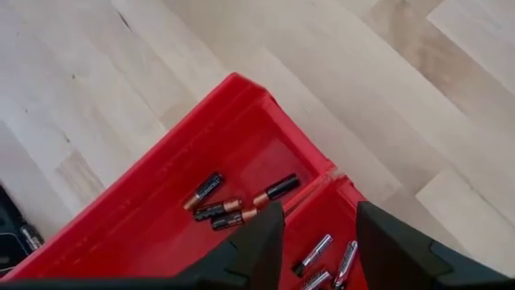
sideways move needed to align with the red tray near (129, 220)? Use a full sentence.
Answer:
Taken left-right from the claw, the red tray near (129, 220) is located 15.9 cm left.
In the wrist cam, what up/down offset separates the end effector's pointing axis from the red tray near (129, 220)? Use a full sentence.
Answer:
The gripper's vertical error to the red tray near (129, 220), expressed in its own frame, is 8.6 cm down.
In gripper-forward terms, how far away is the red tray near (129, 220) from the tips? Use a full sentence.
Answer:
Looking down the gripper's axis, the fingertips are behind the red tray near (129, 220) by 13.8 cm.
